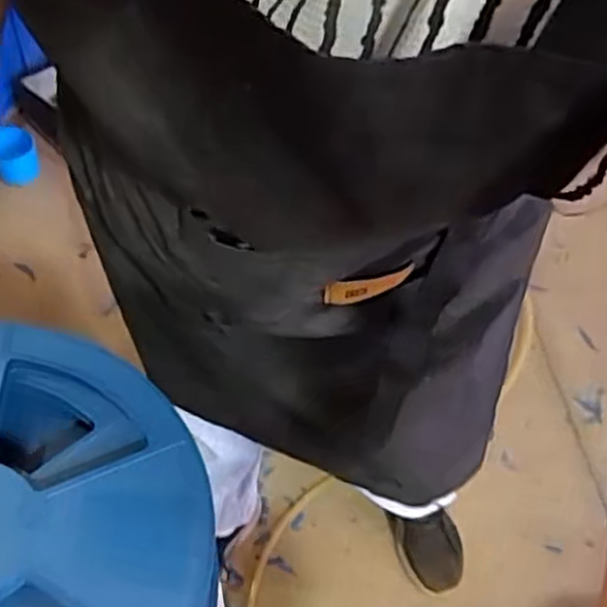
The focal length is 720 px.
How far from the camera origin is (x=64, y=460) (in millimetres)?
494

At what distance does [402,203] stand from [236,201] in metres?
0.092

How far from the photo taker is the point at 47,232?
1.383m

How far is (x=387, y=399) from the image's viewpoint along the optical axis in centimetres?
59.4

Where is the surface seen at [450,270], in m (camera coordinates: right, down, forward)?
(0.091, -0.016, 0.487)

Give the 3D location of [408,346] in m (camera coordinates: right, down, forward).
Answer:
(0.075, 0.037, 0.545)

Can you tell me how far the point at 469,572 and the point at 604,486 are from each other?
0.950 ft

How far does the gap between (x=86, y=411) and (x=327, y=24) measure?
14.41 inches

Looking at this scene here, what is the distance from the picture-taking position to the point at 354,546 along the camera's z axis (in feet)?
3.665

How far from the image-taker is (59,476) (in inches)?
18.95

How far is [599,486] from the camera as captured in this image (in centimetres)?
124.1

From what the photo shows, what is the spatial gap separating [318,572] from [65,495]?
71.6 cm

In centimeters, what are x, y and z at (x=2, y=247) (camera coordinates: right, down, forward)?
(-57.8, -9.7, 136.2)

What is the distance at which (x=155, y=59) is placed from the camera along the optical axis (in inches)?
11.28

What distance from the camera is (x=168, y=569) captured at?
442 millimetres

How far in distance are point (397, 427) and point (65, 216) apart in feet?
3.210

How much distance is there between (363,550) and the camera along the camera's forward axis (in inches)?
43.83

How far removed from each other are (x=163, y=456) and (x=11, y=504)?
108 millimetres
